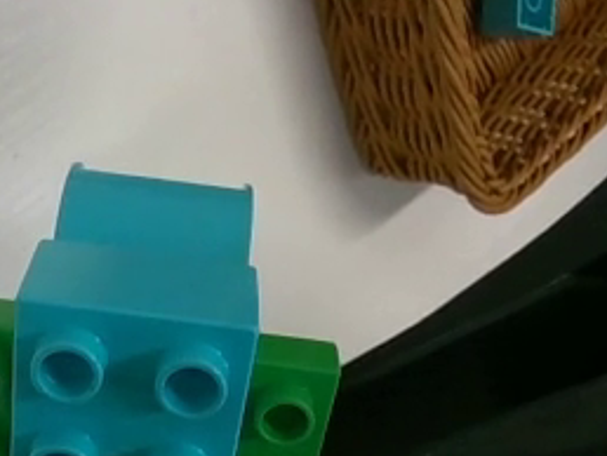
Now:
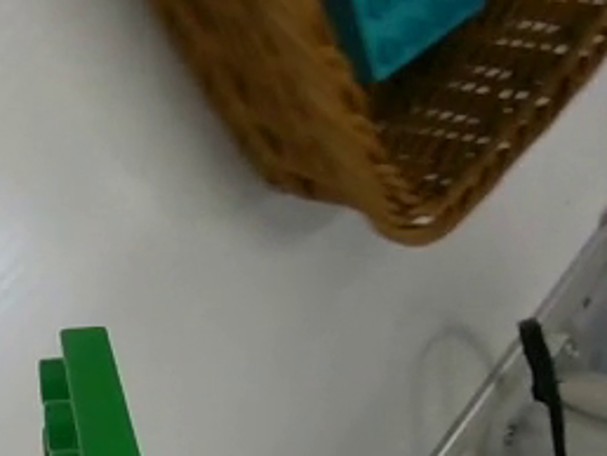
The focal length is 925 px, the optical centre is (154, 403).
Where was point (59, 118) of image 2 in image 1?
[243, 63]
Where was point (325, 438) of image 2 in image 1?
hidden
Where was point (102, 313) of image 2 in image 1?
hidden
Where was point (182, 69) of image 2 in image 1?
[323, 54]
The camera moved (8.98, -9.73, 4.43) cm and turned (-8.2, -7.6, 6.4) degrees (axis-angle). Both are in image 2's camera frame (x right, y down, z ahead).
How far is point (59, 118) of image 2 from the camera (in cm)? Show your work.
Same point in image 1: (243, 63)
Lens distortion: small
With the camera's turn undone = (243, 63) rotated by (8.2, 7.6, -6.4) degrees = (329, -121)
Shift in x = 329 - 59 = 270 px
Pixels from centre = 329 - 154 = 175 px
Depth = (focal length · move right - pixels from centre · move ahead) / shift = (925 · 8.98 - 175 · 4.43) / 270 = (8306.5 - 775.25) / 270 = 7531.25 / 270 = 27.9 cm
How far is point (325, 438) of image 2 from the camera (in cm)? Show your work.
Same point in image 1: hidden, so can't triangulate
Depth by eye ≈ 39.4 cm
